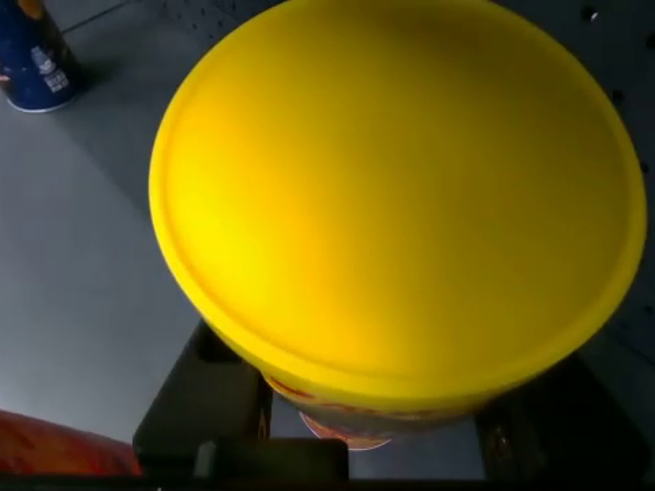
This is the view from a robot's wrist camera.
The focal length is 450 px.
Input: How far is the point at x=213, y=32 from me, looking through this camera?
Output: 41.7 centimeters
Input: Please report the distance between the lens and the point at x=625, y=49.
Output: 17.7 centimeters
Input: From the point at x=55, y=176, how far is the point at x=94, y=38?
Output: 18.1 centimeters
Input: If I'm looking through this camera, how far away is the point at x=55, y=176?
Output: 35.3 centimeters
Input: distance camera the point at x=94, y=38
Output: 44.9 centimeters
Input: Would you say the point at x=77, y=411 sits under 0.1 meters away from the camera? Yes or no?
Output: no
